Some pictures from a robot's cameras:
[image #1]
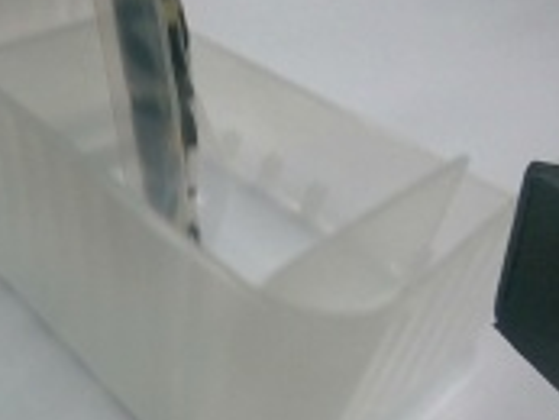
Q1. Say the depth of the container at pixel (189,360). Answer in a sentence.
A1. Seen from the camera, the container at pixel (189,360) lies at a depth of 172mm.

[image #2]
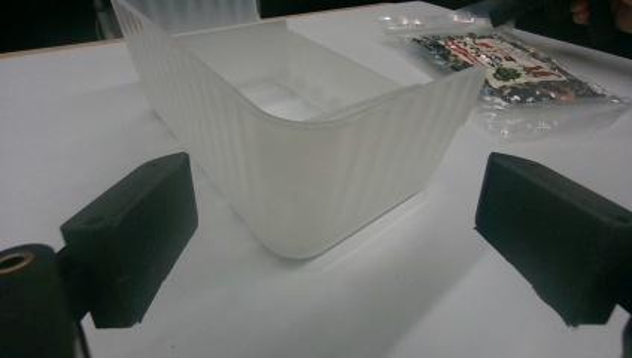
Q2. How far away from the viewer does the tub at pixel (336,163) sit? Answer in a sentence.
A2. From the lens, the tub at pixel (336,163) is about 124mm away.

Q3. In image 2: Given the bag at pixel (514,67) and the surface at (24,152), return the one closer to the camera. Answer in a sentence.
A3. When the bag at pixel (514,67) and the surface at (24,152) are compared by distance to the camera, the closer is the surface at (24,152).

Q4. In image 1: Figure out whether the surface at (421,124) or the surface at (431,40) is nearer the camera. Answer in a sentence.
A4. Measured from the camera, the closer of the surface at (431,40) and the surface at (421,124) is the surface at (421,124).

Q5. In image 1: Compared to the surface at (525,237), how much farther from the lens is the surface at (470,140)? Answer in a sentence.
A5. The depth of the surface at (470,140) exceeds that of the surface at (525,237) by 294mm.

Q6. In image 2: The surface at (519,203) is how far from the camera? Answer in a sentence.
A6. Looking through the camera, the surface at (519,203) is about 79mm away.

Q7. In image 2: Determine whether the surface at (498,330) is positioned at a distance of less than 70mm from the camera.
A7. Nope

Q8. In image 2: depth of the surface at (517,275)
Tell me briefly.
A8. From the lens, the surface at (517,275) is about 178mm away.

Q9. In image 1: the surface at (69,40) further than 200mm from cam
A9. Yep

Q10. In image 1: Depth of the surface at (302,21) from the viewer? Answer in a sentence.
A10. The distance between the lens and the surface at (302,21) is 490mm.

